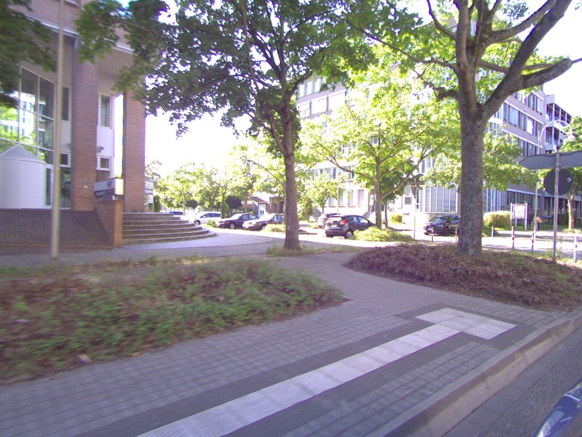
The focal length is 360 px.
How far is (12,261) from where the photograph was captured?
7.73 meters

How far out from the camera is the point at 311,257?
31.8 feet

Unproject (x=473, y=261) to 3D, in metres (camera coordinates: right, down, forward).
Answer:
(3.67, 0.83, 7.43)

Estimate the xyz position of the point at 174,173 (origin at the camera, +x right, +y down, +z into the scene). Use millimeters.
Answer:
(-12134, -4483, 37644)

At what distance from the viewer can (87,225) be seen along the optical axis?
1234cm

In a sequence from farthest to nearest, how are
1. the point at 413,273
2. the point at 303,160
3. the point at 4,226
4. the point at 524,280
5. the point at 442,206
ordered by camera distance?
the point at 442,206
the point at 303,160
the point at 4,226
the point at 413,273
the point at 524,280

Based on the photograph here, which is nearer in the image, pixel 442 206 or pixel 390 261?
pixel 390 261

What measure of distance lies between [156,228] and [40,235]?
12.5ft

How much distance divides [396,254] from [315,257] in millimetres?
2363

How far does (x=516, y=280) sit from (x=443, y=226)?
2381cm

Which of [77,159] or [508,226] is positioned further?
[508,226]

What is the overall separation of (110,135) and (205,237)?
10407mm

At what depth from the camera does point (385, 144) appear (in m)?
22.2

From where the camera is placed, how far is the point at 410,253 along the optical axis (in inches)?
309

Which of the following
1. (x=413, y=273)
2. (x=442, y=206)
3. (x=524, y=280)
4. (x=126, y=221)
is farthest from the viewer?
(x=442, y=206)

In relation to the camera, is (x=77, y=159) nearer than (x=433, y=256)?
No

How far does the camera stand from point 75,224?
1222 centimetres

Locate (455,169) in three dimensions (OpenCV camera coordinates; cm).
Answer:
(1332, -379, 2979)

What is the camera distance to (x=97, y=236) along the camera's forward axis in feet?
39.0

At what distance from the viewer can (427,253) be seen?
318 inches

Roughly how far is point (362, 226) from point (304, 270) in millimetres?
14460

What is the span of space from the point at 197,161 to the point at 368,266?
3537 cm

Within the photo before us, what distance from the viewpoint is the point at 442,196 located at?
1660 inches
